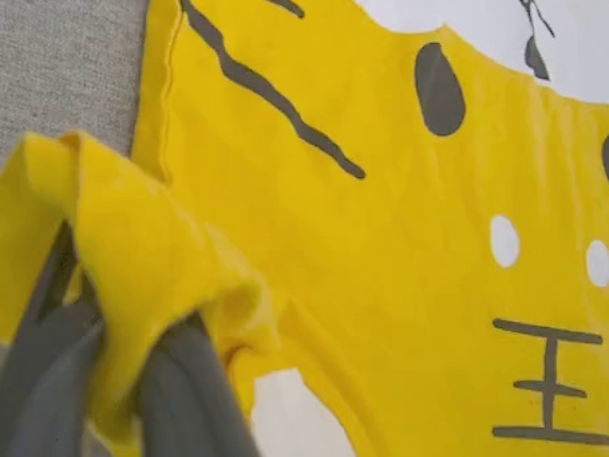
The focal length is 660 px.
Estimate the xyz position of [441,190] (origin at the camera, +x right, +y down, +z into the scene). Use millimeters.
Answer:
(44, -14, 246)

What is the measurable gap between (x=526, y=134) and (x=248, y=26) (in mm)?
132

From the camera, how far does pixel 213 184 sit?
18.2 centimetres

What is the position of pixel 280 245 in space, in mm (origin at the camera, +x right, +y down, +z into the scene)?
(-7, 5, 196)

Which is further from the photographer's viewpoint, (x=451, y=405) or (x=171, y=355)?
(x=451, y=405)

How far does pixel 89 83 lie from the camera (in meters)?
0.166

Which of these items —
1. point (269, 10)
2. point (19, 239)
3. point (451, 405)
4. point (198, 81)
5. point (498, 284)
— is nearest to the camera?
point (19, 239)

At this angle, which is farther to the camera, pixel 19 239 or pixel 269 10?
pixel 269 10

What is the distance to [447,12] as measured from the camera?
269 millimetres

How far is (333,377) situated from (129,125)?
0.092 m

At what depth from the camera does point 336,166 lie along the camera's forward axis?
0.216 meters

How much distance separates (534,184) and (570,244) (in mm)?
28

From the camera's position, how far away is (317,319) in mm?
201

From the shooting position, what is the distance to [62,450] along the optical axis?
0.062 metres

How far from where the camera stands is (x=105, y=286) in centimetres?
7.9

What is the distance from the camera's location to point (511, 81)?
0.939ft

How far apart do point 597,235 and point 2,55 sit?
0.806ft

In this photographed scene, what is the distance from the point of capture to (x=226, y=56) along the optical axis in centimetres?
19.1

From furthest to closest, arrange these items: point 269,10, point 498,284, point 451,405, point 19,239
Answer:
1. point 498,284
2. point 451,405
3. point 269,10
4. point 19,239

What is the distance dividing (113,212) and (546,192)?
0.232m

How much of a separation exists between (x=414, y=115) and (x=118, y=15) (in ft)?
0.368

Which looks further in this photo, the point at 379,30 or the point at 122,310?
the point at 379,30

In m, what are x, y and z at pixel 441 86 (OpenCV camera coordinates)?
(0.047, -0.052, 0.257)
